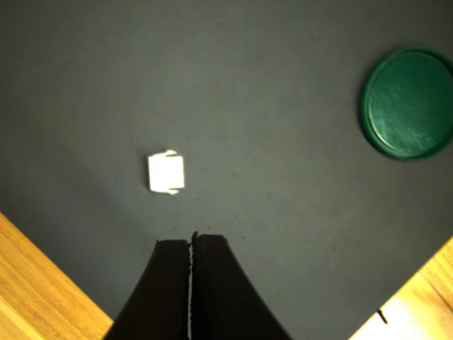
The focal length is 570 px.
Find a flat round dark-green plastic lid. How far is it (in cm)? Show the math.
Position in the image: (413, 103)
Edges: (413, 47), (413, 159)
Size in pixels = 159 - 47 = 112 px
Actual size ≈ 7.3 cm
Depth = focal length · actual size / size in pixels = 570 · 7.3 / 112 = 37.2 cm
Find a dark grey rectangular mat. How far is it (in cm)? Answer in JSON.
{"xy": [240, 132], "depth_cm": 37.6}
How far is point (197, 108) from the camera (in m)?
0.368
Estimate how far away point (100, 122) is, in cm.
35.7
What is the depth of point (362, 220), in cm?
39.8
